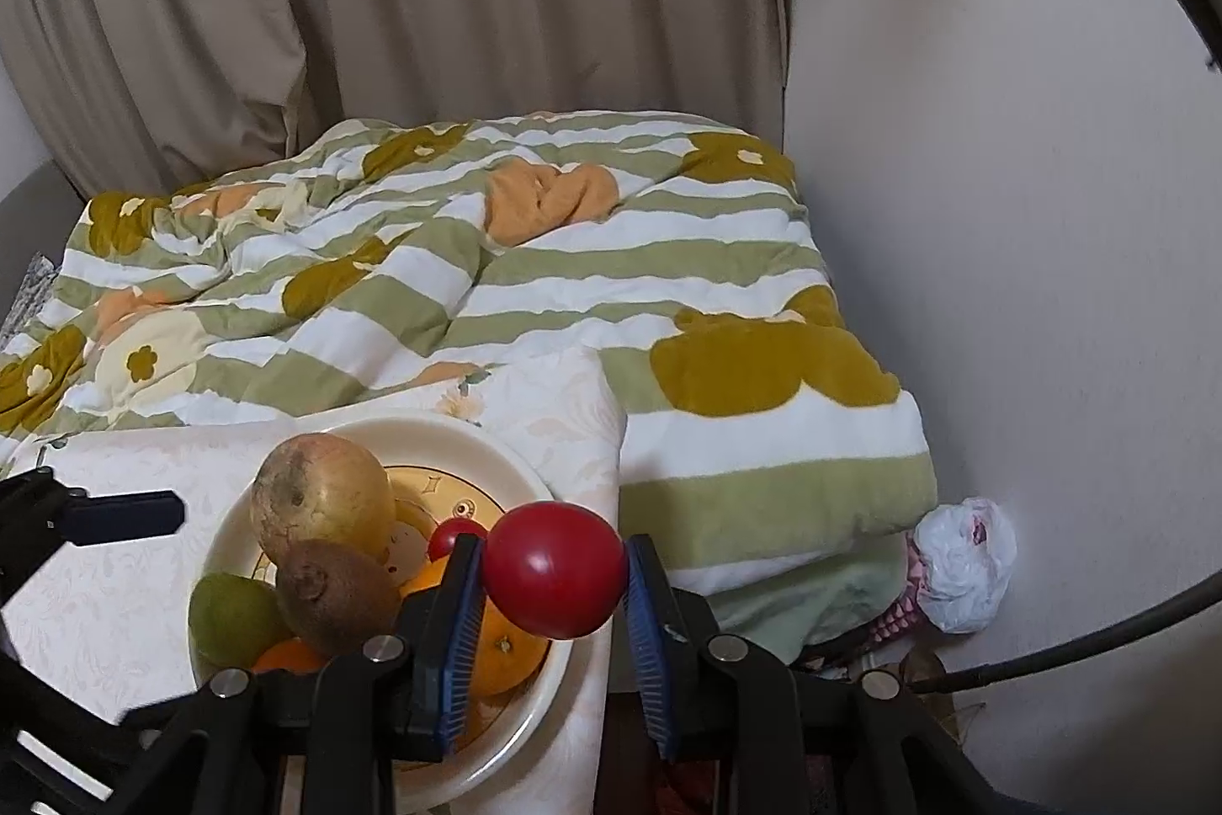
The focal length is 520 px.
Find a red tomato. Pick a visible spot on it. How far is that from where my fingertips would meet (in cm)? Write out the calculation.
Where the fingertips would meet: at (555, 564), depth ≈ 12.9 cm
Red tomato: at (554, 571), depth ≈ 10.0 cm
Ahead = object depth - fingertip depth = 10.0 - 12.9 = -2.9 cm
Right of the fingertips ≈ 0.0 cm
Down from the fingertips ≈ -0.7 cm
Straight-line distance = sqrt(ahead^2 + right^2 + down^2) = sqrt((-2.9)^2 + 0.0^2 + (-0.7)^2) = 3.0 cm
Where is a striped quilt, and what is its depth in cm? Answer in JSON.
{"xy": [465, 284], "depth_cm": 67.7}
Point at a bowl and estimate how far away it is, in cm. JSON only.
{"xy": [541, 697], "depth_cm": 17.3}
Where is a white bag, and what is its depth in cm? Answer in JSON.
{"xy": [966, 554], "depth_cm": 43.3}
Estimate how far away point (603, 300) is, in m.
0.62
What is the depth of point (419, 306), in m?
0.61
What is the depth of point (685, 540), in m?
0.39
